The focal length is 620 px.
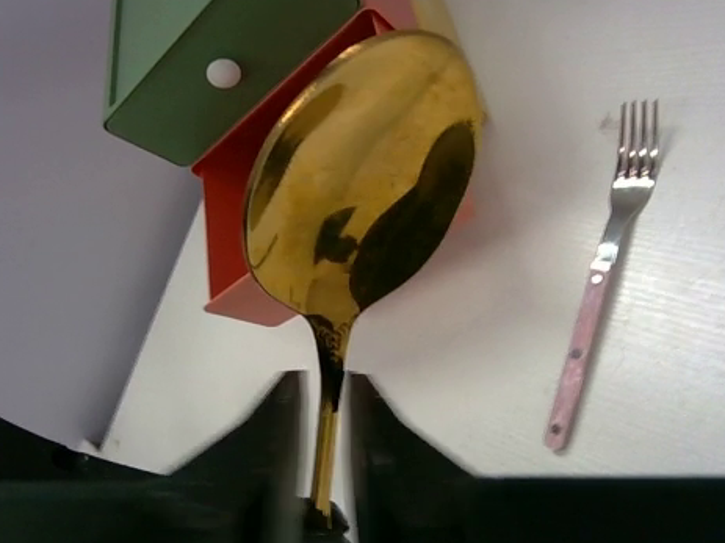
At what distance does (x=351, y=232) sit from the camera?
13.4 centimetres

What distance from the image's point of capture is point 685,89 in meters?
0.390

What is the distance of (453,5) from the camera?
1.832 feet

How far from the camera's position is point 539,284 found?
0.409m

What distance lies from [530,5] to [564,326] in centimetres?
26.7

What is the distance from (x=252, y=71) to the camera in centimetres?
40.4

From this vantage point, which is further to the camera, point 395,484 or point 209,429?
point 209,429

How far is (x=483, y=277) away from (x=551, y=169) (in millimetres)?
87

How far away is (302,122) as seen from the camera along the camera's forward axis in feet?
0.406

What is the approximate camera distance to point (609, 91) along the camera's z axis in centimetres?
42.4

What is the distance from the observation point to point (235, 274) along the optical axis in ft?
1.477

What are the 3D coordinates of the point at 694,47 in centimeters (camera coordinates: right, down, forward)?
(20.3, -13.7, 39.5)

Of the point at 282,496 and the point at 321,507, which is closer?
the point at 282,496

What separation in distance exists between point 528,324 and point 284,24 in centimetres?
24.2

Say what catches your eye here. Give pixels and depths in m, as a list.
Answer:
- gold spoon (360, 177): 0.131 m

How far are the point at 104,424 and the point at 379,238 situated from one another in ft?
2.438

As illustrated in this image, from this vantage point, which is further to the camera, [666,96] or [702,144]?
[666,96]

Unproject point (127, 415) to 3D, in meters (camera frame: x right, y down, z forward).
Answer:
(-0.276, 0.169, 0.702)
